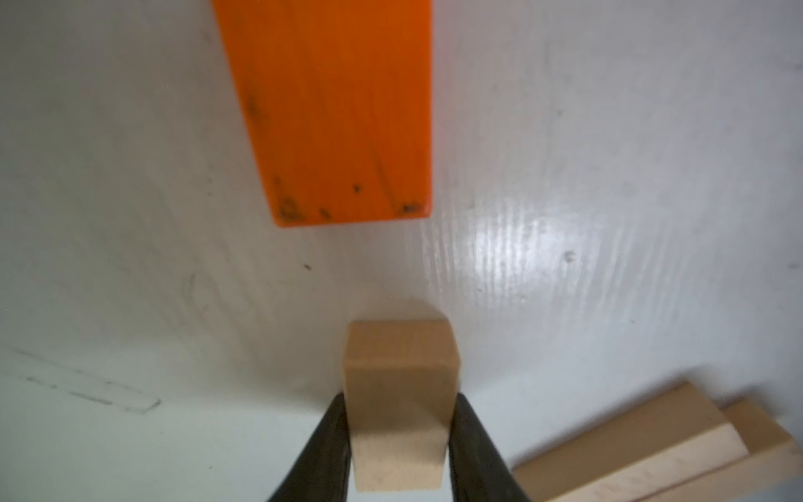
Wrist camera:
Query: In the tool frame, what's the up-or-down component of the offset to the beige block near <399, 368> from the tool axis? No need to be exact.
Result: 3cm up
Query: Find the depth of the beige block near <399, 368>. No need to be exact.
Result: roughly 7cm
